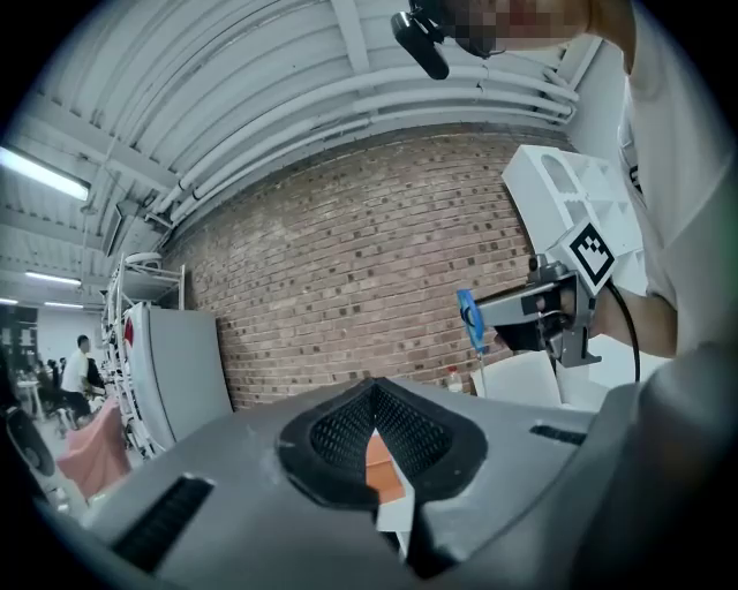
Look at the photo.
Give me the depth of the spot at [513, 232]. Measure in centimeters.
approx. 82.6 cm
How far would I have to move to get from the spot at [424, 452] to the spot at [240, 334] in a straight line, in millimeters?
approx. 1402 mm
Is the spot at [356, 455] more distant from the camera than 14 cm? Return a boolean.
false
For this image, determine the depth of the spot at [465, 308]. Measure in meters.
approx. 0.196 m
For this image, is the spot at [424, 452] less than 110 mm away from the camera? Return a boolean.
true
